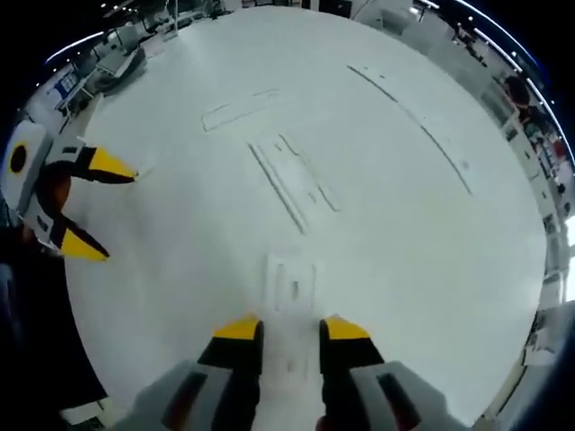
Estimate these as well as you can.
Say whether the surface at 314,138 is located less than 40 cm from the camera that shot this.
Yes.
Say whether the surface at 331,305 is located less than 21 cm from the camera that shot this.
Yes.
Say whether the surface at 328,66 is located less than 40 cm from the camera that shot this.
Yes.
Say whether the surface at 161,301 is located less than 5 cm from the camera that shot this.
No.
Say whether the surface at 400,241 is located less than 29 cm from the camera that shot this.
Yes.
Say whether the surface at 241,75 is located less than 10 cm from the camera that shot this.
No.
